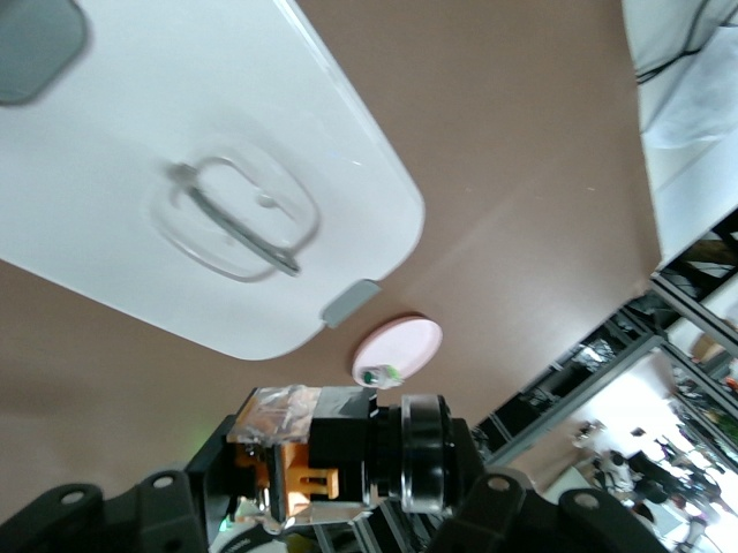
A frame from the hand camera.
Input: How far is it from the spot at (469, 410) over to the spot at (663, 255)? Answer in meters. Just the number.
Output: 0.648
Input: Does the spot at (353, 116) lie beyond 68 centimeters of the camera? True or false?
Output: False
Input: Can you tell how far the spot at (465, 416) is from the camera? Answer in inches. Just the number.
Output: 49.3
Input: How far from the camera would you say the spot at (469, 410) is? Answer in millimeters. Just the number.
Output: 1232
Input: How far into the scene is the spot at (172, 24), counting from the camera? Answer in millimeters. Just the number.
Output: 233
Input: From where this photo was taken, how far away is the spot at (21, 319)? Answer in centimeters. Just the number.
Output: 46.3
